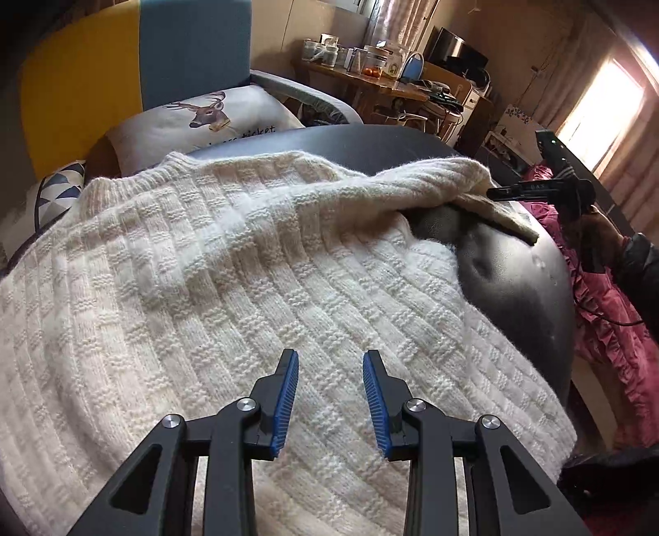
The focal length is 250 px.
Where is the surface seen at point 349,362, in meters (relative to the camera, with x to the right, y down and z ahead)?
(0.013, 0.045, 0.150)

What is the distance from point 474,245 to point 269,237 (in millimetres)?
242

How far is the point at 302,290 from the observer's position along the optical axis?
17.4cm

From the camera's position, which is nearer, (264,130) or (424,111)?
(264,130)

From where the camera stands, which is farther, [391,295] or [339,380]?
[391,295]

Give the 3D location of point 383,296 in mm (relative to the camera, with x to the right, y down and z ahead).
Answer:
(40, 6, 183)

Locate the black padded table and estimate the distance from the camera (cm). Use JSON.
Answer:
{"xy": [515, 280], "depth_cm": 25.9}

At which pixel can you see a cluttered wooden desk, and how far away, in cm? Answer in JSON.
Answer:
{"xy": [371, 83], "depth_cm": 72.7}

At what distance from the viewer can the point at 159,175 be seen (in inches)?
7.66

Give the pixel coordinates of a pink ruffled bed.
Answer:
(597,309)

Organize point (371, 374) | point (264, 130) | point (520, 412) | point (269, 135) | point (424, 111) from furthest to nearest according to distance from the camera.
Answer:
point (424, 111) > point (264, 130) > point (269, 135) > point (520, 412) > point (371, 374)

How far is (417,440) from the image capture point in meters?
0.07

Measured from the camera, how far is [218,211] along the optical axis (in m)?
0.20

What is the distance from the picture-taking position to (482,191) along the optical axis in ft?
1.04

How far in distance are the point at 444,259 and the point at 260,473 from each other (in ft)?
0.71

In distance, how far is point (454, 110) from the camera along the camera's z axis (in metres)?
1.24

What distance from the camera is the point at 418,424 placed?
0.228ft

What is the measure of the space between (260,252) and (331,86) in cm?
143.2

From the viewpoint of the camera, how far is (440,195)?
26.2cm

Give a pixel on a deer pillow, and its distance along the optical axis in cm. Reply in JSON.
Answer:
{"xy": [198, 120], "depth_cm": 45.2}

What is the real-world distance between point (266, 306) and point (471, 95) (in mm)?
2250

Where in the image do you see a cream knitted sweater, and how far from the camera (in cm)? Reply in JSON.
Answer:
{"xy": [206, 289], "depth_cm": 15.5}
